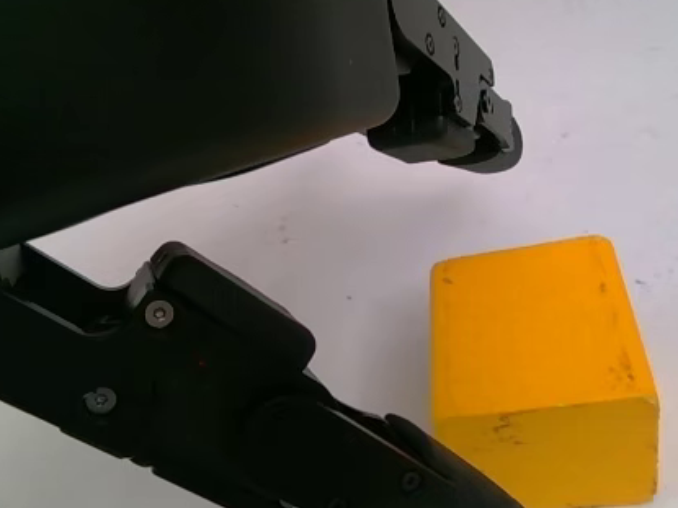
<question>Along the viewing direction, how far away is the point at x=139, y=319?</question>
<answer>It's about 8.2cm away.</answer>
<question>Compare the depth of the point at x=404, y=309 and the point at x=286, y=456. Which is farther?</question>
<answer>Probably the point at x=404, y=309.</answer>
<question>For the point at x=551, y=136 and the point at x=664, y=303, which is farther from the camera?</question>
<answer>The point at x=551, y=136 lies farther out.</answer>
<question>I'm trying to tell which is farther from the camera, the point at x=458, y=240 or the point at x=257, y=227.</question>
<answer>I think the point at x=257, y=227.</answer>
